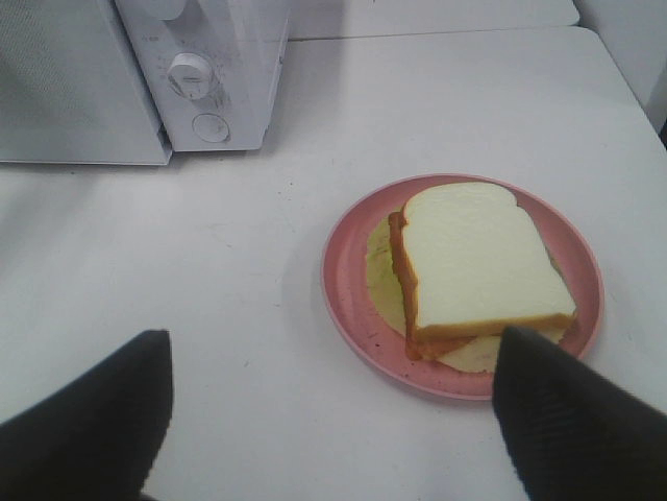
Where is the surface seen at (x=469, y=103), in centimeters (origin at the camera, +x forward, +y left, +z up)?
(58.3, -15.2, 14.1)

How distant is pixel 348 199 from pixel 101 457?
1.379ft

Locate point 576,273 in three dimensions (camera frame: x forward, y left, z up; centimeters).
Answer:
(40.6, -18.9, -3.4)

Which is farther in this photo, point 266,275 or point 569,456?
point 266,275

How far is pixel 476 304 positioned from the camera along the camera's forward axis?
353 millimetres

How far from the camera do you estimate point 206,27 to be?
43.3cm

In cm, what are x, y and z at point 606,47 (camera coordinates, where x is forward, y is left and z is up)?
(64.0, -33.2, 22.3)

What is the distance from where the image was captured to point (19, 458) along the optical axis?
0.07 meters

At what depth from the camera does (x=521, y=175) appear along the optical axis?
0.50 metres

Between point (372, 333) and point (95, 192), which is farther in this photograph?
point (95, 192)

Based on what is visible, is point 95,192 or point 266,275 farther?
point 95,192

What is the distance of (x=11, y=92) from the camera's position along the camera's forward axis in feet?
1.61

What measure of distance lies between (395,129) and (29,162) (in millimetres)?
392

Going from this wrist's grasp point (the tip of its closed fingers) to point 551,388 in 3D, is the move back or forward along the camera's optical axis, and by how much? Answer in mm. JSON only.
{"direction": "back", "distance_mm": 25}

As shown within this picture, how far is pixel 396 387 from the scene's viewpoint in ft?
1.22

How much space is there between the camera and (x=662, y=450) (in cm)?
7.1

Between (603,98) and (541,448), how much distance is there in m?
0.57

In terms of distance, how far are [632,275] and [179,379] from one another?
0.36m

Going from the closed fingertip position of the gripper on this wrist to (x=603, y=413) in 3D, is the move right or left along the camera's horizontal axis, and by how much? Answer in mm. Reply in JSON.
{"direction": "right", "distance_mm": 41}

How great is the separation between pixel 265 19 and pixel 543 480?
0.54 m

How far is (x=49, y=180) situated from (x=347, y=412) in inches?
15.78

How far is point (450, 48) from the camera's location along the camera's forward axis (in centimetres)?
65.9

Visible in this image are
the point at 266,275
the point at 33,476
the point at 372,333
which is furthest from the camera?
the point at 266,275

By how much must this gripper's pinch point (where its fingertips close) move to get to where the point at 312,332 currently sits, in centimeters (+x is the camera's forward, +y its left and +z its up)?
(28.6, 1.7, -4.8)

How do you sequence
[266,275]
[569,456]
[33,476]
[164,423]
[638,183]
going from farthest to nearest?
1. [638,183]
2. [266,275]
3. [164,423]
4. [569,456]
5. [33,476]

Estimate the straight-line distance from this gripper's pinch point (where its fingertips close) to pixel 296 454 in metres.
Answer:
0.26

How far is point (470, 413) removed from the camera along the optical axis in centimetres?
35.7
